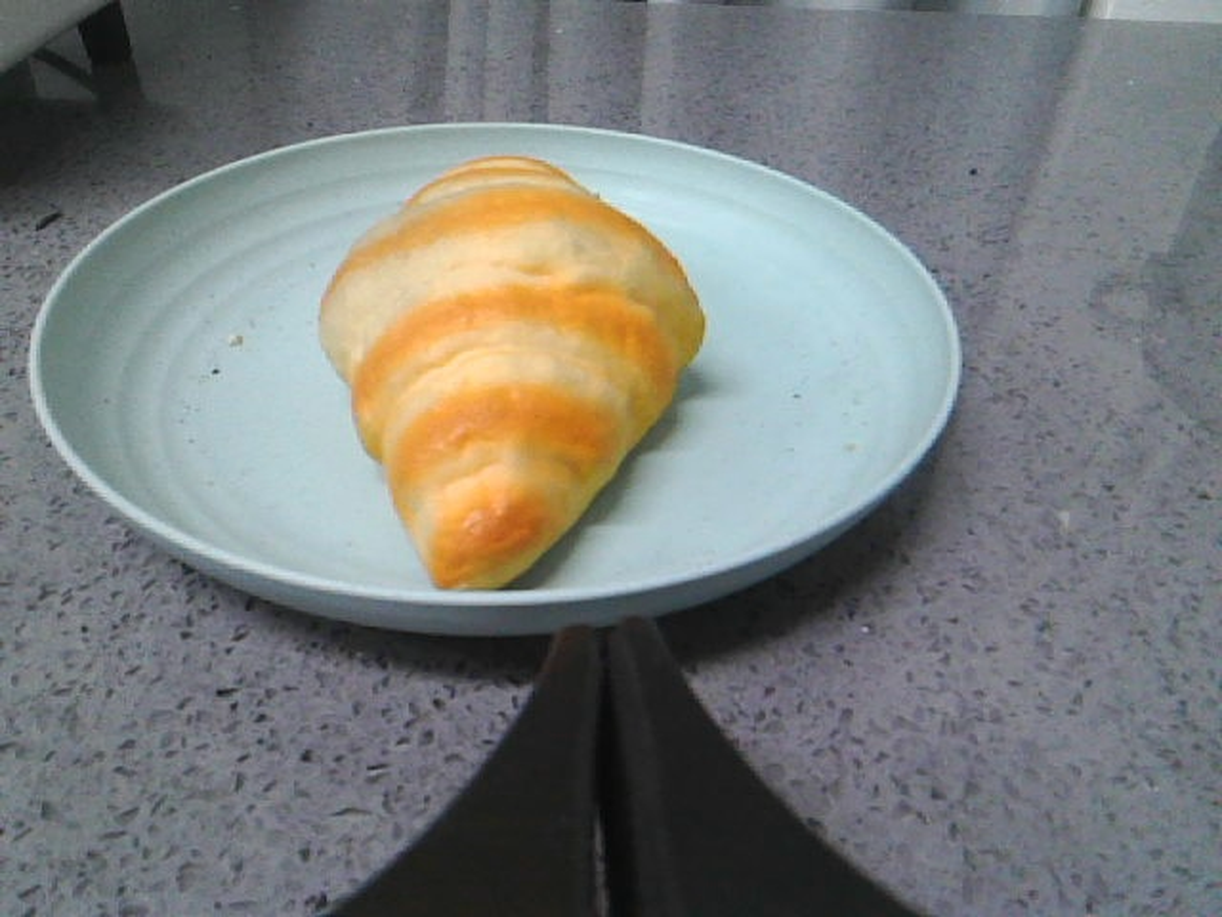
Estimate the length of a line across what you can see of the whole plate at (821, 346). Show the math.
True size ~ 18.5 cm
Edges: (31, 379), (961, 379)
Apparent size = 961 - 31 = 930 px
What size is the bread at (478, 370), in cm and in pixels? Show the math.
True size ~ 7.5 cm
Edges: (382, 467), (631, 218)
Apparent size = sqrt((631 - 382)**2 + (467 - 218)**2) = 352 px
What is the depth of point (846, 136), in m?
0.378
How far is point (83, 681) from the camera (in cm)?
15.9
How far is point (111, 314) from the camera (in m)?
0.221
